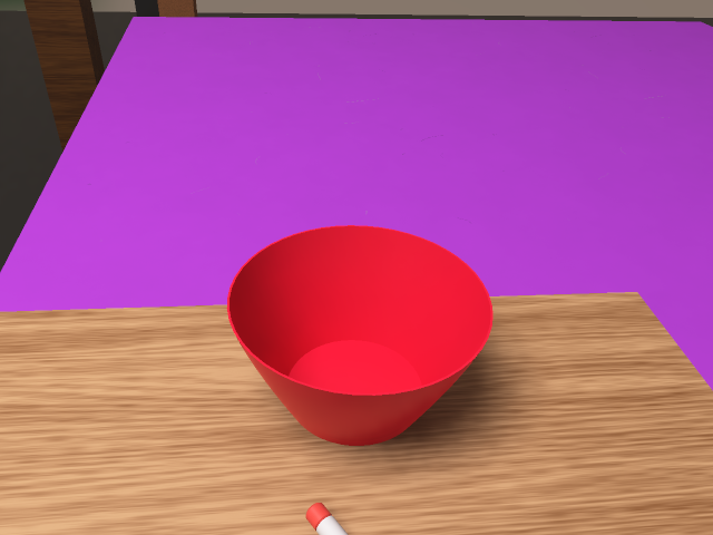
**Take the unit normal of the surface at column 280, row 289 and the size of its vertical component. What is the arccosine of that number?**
roughly 69°

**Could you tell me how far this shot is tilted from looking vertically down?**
roughly 54°

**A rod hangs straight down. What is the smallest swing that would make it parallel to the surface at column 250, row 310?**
roughly 21°

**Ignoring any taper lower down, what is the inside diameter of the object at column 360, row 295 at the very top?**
roughly 12.4 centimetres

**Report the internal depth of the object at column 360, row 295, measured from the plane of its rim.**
roughly 6.3 centimetres

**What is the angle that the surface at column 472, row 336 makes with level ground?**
roughly 70°

